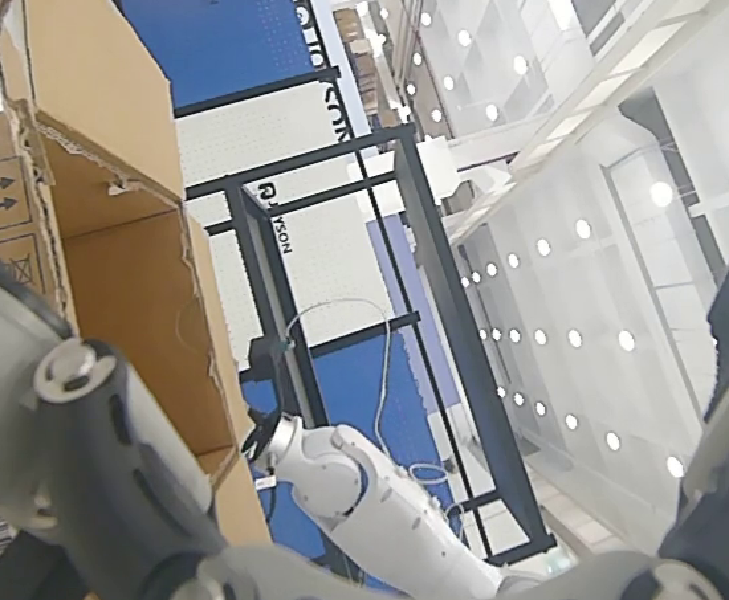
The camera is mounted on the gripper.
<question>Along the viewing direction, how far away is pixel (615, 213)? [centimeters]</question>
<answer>610.0cm</answer>
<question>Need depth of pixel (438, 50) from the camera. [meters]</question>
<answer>5.822m</answer>
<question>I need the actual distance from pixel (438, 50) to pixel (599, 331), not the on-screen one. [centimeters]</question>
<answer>329.9cm</answer>
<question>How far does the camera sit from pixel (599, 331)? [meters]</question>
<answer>6.475m</answer>
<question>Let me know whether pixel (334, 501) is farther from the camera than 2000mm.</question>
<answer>no</answer>
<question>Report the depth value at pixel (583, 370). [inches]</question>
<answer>261.2in</answer>
